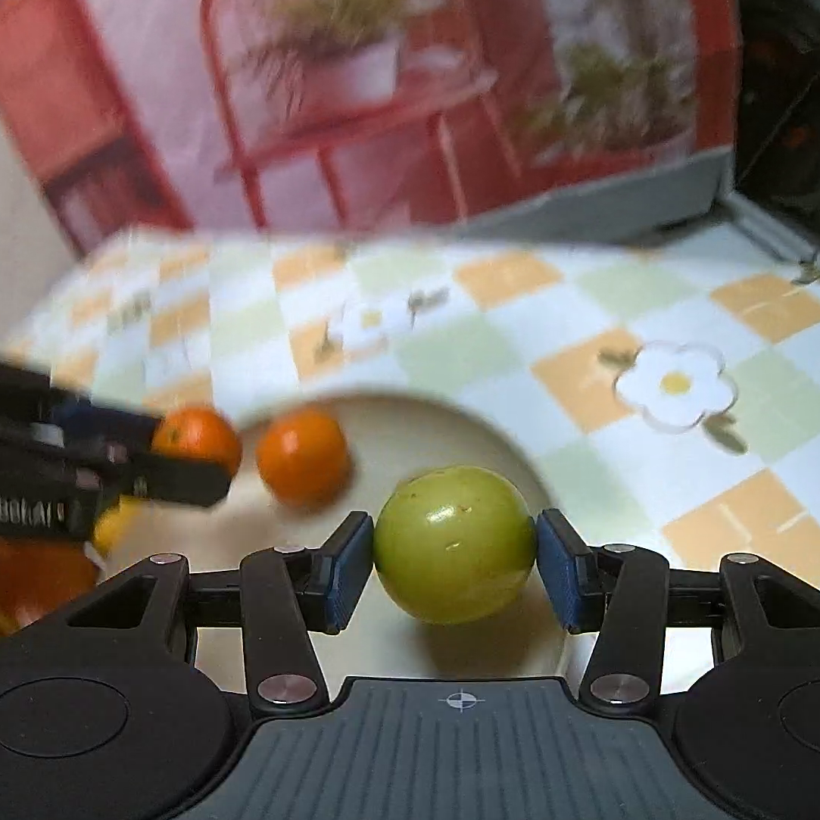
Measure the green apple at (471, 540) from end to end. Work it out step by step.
True size ≈ 3.9 cm
Endpoints: (376, 565), (533, 525)
Size in pixels = √((533 - 376)² + (565 - 525)²) = 162 px
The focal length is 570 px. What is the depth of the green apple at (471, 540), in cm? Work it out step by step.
Depth = focal length × true size / size in pixels = 570 × 3.9 / 162 = 13.7 cm
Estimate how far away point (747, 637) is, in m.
0.06
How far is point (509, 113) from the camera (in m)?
0.85
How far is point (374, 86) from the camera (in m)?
0.76
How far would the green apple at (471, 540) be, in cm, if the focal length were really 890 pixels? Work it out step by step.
Depth = focal length × true size / size in pixels = 890 × 3.9 / 162 = 21.4 cm
